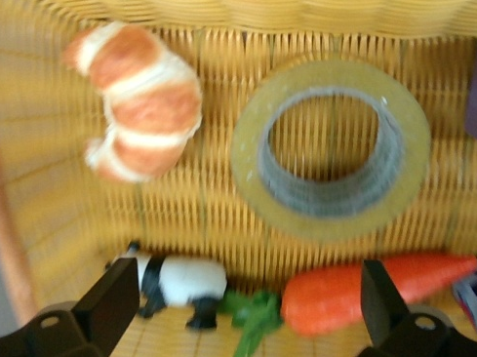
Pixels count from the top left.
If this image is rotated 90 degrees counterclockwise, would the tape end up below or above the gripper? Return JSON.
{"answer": "above"}

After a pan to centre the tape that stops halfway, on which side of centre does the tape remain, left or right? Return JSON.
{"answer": "right"}

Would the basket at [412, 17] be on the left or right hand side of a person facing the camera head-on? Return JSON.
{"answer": "left"}

